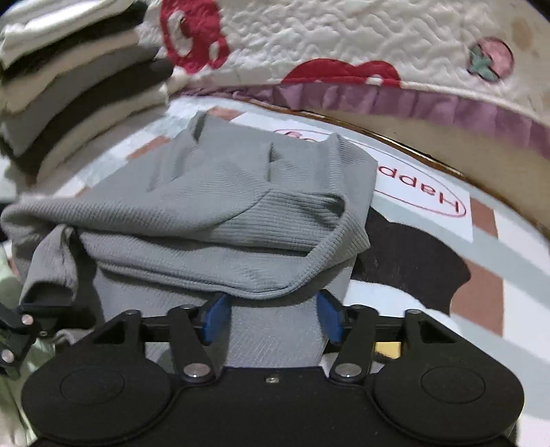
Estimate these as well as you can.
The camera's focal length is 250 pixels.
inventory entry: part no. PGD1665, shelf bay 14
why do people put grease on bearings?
it cuts down friction and wear so the parts turn smoothly.
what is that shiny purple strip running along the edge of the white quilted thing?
it's a gathered fabric frill.
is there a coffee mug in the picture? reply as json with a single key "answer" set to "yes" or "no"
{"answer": "no"}
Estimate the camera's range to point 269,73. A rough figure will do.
368mm
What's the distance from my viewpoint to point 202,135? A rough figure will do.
302mm
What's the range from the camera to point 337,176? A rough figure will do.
199mm
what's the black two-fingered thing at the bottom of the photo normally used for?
it's used for gripping and picking things up.
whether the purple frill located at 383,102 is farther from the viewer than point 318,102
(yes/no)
No
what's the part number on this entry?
the part number is PGD1665.
